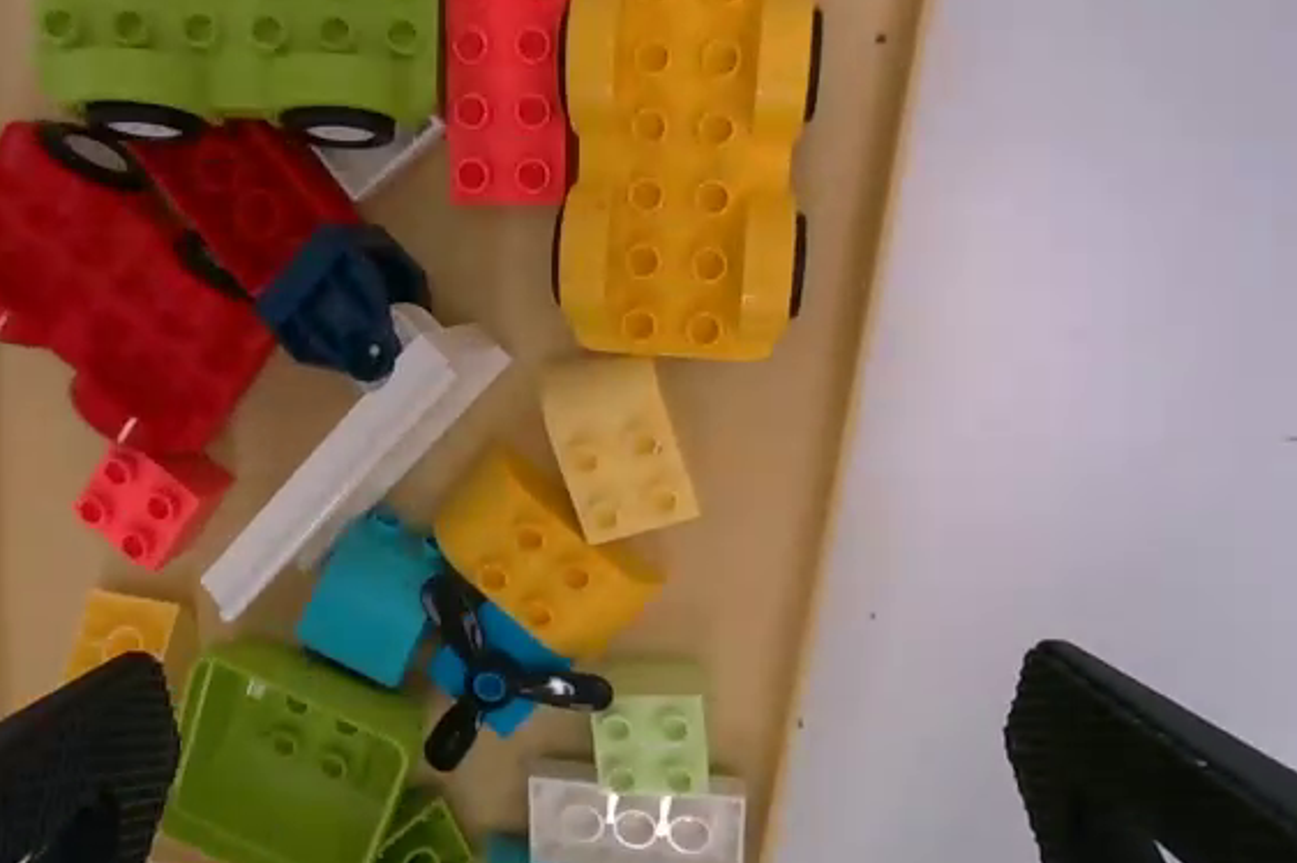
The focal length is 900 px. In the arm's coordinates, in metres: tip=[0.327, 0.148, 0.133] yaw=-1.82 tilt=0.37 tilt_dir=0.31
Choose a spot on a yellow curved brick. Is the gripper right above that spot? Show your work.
Yellow curved brick: pixel (538, 559)
Spot straight below the gripper: (709, 410)
Error right in the image ≈ -0.044 m
Error up in the image ≈ -0.039 m
Image right, in the arm's axes = (cos(yaw), sin(yaw)) = (cos(-1.82), sin(-1.82)) = (-0.247, -0.969)
Image up, in the arm's axes = (-sin(yaw), cos(yaw)) = (0.969, -0.247)
Move = error right * image right + error up * image up = -0.044 * (-0.247, -0.969) + (-0.039) * (0.969, -0.247) = (-0.027, 0.052) m
Target = tip + move = (0.327, 0.148) + (-0.027, 0.052) = (0.300, 0.200) m
Length of the move = sqrt((-0.027)^2 + 0.052^2) = 0.059 m
Lined up (within 0.02 m)? 0.059 >= 0.02, so no
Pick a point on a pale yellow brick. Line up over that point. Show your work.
Pale yellow brick: pixel (617, 451)
Spot straight below the gripper: (709, 410)
Error right in the image ≈ -0.023 m
Error up in the image ≈ -0.008 m
Image right, in the arm's axes = (cos(yaw), sin(yaw)) = (cos(-1.82), sin(-1.82)) = (-0.247, -0.969)
Image up, in the arm's axes = (-sin(yaw), cos(yaw)) = (0.969, -0.247)
Move = error right * image right + error up * image up = -0.023 * (-0.247, -0.969) + (-0.008) * (0.969, -0.247) = (-0.002, 0.024) m
Target = tip + move = (0.327, 0.148) + (-0.002, 0.024) = (0.325, 0.172) m
Length of the move = sqrt((-0.002)^2 + 0.024^2) = 0.024 m
Lined up before moving (within 0.02 m)? 0.024 >= 0.02, so no
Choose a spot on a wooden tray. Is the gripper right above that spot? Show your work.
Wooden tray: pixel (778, 478)
Spot straight below the gripper: (709, 410)
Error right in the image ≈ 0.019 m
Error up in the image ≈ -0.020 m
Image right, in the arm's axes = (cos(yaw), sin(yaw)) = (cos(-1.82), sin(-1.82)) = (-0.247, -0.969)
Image up, in the arm's axes = (-sin(yaw), cos(yaw)) = (0.969, -0.247)
Move = error right * image right + error up * image up = 0.019 * (-0.247, -0.969) + (-0.020) * (0.969, -0.247) = (-0.024, -0.013) m
Target = tip + move = (0.327, 0.148) + (-0.024, -0.013) = (0.303, 0.135) m
Length of the move = sqrt((-0.024)^2 + (-0.013)^2) = 0.027 m
Lined up (within 0.02 m)? 0.027 >= 0.02, so no
